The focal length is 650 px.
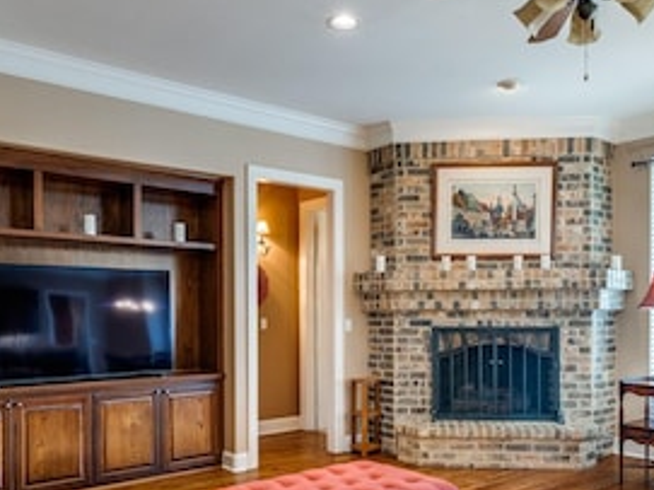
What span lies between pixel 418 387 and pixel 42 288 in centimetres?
298

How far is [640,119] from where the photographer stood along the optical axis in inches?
213

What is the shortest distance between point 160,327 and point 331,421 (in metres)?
1.68

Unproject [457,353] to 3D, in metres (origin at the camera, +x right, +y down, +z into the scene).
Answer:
(1.12, 0.95, 5.46)

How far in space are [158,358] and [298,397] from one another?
87.5 inches

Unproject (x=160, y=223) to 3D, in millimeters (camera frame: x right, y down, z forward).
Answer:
(-1299, -136, 5221)

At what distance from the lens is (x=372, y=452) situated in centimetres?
544

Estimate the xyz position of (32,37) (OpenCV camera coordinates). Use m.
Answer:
(-1.70, -1.17, 4.00)

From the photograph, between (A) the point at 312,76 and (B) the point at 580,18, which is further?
(A) the point at 312,76

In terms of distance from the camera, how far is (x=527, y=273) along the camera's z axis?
207 inches

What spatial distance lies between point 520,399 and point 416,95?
8.54 feet

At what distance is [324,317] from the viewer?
20.0 feet

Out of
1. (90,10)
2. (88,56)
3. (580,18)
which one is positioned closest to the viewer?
(580,18)

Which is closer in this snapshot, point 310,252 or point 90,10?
point 90,10

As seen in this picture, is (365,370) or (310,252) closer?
(365,370)

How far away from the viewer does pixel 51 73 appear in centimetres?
431

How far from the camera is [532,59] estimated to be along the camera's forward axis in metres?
4.20

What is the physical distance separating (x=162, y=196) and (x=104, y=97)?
0.94m

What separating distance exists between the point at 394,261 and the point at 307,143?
1.22 meters

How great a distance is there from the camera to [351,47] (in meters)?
4.01

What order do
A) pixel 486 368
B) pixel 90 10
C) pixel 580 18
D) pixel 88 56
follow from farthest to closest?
pixel 486 368 > pixel 88 56 > pixel 90 10 > pixel 580 18

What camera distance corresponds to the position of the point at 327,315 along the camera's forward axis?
570cm

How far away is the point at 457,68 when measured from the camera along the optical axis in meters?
4.37
